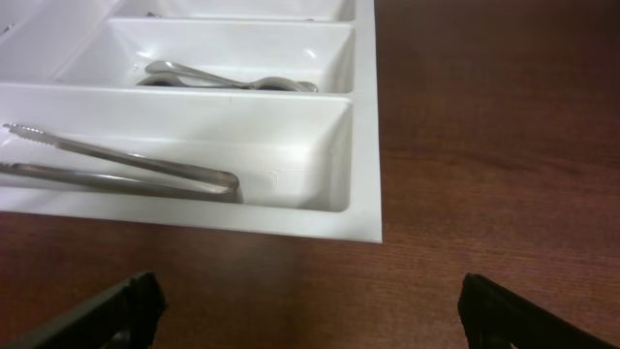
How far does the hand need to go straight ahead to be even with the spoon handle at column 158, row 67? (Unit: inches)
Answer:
~10.4 in
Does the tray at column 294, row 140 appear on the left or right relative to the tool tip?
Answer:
Left
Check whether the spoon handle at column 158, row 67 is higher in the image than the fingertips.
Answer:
Yes
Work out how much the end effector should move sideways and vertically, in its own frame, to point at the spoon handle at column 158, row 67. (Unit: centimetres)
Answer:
Left: 15.5 cm, then up: 3.7 cm
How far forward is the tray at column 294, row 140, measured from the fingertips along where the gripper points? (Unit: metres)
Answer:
~0.170 m
